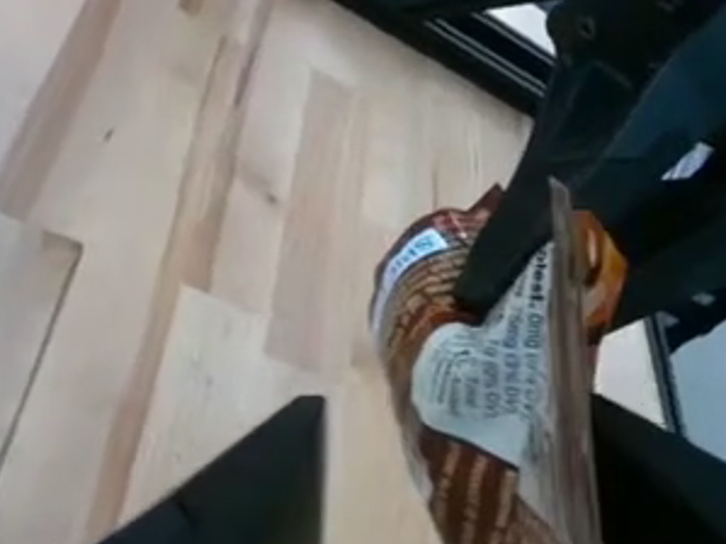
Please report the distance between the lens and the spot at pixel [639, 244]. In centimeters, please. Answer: 15.6 centimetres
closest to cam between the spot at pixel [185, 523] and the spot at pixel [210, 428]? Answer: the spot at pixel [185, 523]
please estimate depth for the spot at pixel [66, 535]
In centimeters, please. Answer: 26.8 centimetres
Find the depth of the spot at pixel [256, 457]. In centimeters, please. Answer: 8.4 centimetres
Which is more close to camera, the spot at pixel [690, 494] or the spot at pixel [154, 244]? Answer: the spot at pixel [690, 494]
Tell me how far it is between the spot at pixel [66, 535] and the spot at pixel [256, 457]. In centimeters, please. Answer: 21.7 centimetres
